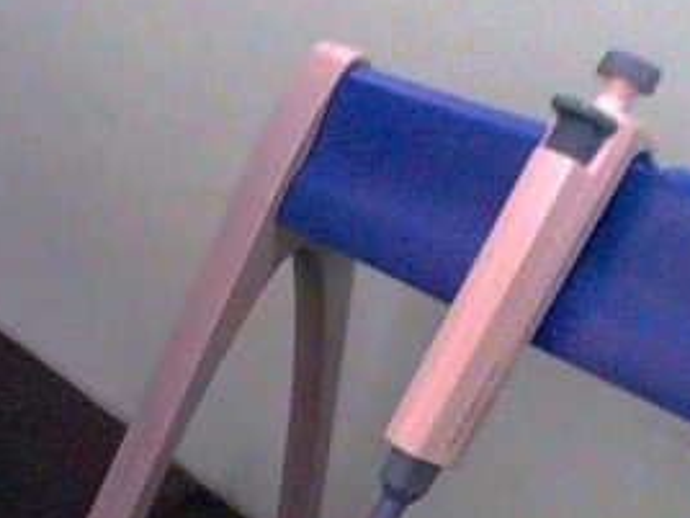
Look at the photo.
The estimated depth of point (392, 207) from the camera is 0.381 meters.
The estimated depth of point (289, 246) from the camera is 0.420 meters.
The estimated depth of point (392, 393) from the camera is 0.526 meters.
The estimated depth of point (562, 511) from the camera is 0.466 meters.
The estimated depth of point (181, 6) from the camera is 0.619 meters.
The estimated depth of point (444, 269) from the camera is 0.363 meters.
